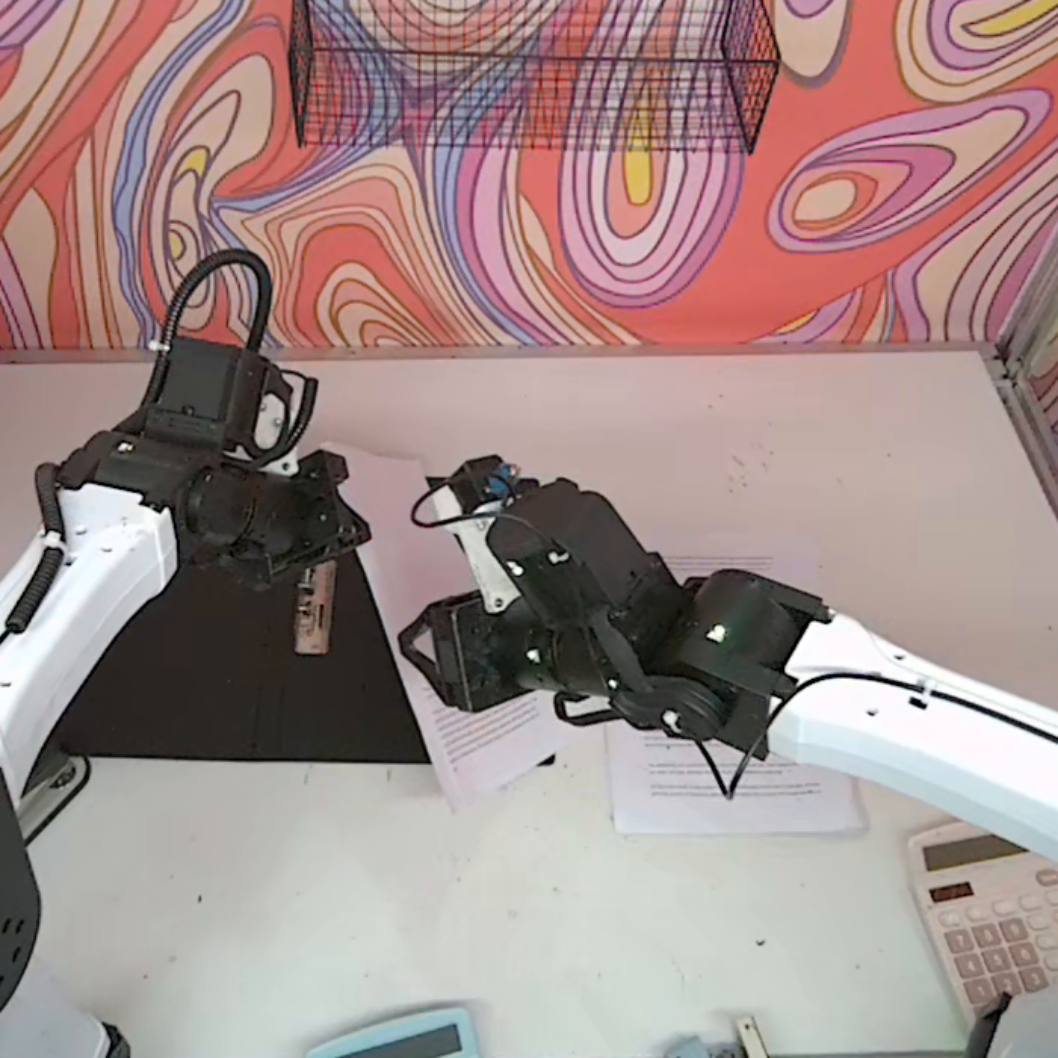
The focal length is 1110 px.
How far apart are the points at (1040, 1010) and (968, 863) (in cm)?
24.4
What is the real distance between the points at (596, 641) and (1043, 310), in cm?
90.8
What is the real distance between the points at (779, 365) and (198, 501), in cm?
82.7
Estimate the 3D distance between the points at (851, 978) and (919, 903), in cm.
7.8
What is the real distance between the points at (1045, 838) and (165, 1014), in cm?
65.6
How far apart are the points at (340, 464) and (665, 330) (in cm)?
59.5
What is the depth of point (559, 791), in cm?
91.8
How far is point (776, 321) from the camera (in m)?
1.268
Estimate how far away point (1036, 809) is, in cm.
46.3
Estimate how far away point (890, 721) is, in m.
0.496
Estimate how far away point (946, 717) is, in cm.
49.1
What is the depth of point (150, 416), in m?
0.679
